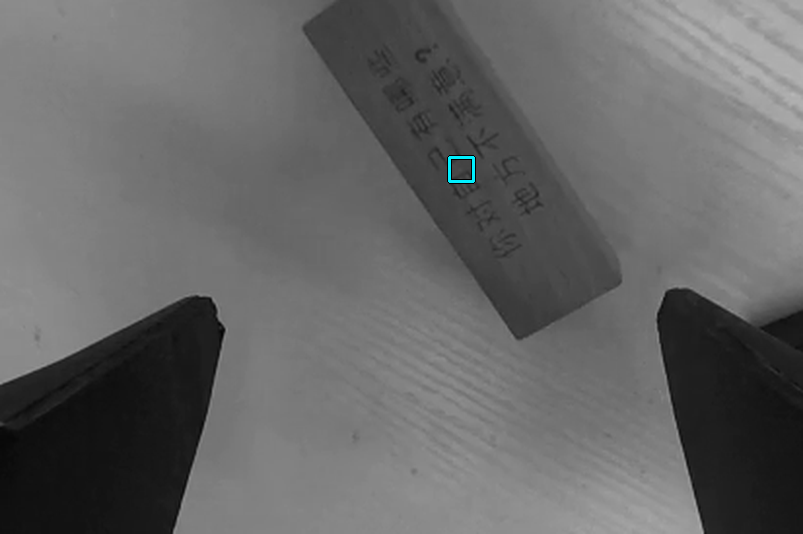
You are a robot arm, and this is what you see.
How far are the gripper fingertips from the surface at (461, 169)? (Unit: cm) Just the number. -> 2.7
